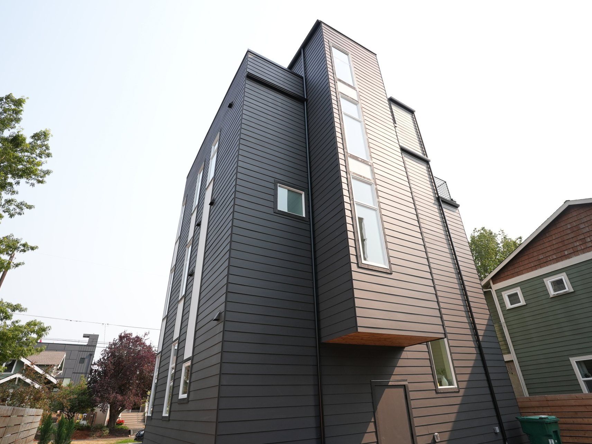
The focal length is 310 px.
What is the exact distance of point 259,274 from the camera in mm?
6515

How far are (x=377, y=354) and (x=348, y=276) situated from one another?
6.99 ft

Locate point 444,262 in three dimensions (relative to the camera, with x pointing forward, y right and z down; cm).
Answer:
(973, 475, 129)

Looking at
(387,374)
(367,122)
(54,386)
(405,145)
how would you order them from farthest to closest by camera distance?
1. (54,386)
2. (405,145)
3. (367,122)
4. (387,374)

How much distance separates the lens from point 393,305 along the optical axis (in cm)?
607

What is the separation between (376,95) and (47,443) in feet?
68.7

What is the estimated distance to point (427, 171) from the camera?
11.8m

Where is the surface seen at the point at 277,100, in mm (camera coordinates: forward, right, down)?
(9212, -525, -3574)

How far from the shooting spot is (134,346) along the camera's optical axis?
28.4 meters

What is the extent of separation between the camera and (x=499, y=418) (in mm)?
7897

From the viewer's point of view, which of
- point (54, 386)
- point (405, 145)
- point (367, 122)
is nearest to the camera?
point (367, 122)

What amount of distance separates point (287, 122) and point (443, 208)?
653cm

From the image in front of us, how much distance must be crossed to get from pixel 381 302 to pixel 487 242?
1200 inches

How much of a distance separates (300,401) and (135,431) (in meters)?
29.6

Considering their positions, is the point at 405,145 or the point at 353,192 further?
the point at 405,145

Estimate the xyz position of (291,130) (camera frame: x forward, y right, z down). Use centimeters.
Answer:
(899, -10, -266)

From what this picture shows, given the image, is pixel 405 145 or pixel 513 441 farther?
pixel 405 145

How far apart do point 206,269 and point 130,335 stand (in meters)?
26.0

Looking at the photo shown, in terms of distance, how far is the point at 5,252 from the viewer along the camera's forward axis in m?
10.8

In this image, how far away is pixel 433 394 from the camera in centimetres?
709

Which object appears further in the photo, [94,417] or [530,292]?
[94,417]

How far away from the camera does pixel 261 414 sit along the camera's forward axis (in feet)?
17.2

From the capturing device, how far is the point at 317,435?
18.0 feet
